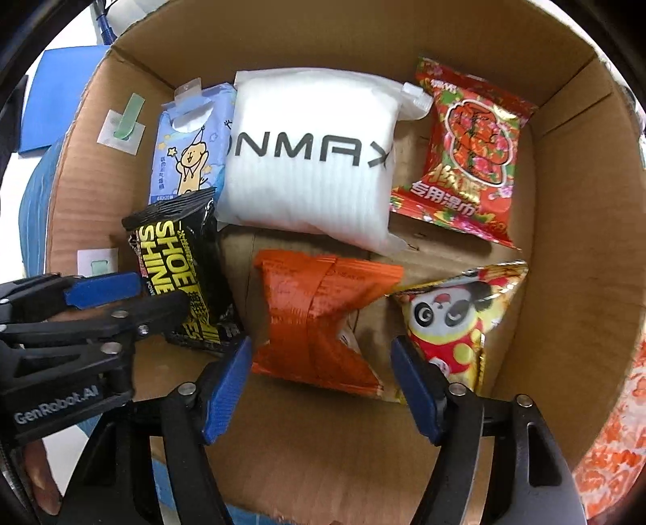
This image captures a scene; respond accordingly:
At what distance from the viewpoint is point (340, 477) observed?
0.090 meters

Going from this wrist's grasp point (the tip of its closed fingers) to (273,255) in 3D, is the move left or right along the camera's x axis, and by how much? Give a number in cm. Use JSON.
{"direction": "left", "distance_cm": 2.9}

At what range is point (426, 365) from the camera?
0.278 ft

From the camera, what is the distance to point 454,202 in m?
0.113

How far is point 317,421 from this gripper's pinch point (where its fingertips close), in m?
0.053

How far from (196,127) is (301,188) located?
10.2 cm

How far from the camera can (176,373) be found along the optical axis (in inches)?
5.81

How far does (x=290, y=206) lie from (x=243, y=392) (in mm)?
124

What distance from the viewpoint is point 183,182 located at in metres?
0.142

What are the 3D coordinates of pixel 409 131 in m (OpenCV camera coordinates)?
(0.058, -0.096, 0.139)

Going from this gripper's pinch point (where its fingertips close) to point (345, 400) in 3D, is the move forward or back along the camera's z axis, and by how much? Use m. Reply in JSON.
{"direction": "forward", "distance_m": 0.031}

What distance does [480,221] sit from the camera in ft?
0.374

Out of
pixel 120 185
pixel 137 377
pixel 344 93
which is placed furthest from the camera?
pixel 120 185

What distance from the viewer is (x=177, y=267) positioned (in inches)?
5.35

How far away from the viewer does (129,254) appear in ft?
0.573

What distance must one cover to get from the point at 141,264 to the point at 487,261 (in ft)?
0.745

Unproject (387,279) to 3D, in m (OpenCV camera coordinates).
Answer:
(0.033, 0.002, 0.121)

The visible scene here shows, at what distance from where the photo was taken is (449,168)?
10.5 centimetres

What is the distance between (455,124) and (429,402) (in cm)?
13.5

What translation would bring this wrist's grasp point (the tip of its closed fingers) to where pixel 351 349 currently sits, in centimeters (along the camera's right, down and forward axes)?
(1.5, 0.5, 0.4)

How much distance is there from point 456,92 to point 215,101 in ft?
0.504

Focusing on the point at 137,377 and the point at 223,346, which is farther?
the point at 223,346

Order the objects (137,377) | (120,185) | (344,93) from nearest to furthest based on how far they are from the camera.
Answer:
(344,93), (137,377), (120,185)

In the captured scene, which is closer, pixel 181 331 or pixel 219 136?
pixel 219 136

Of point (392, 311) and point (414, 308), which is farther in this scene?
point (392, 311)

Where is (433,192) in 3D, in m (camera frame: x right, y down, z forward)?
(0.058, -0.043, 0.114)

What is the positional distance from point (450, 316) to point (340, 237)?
66mm
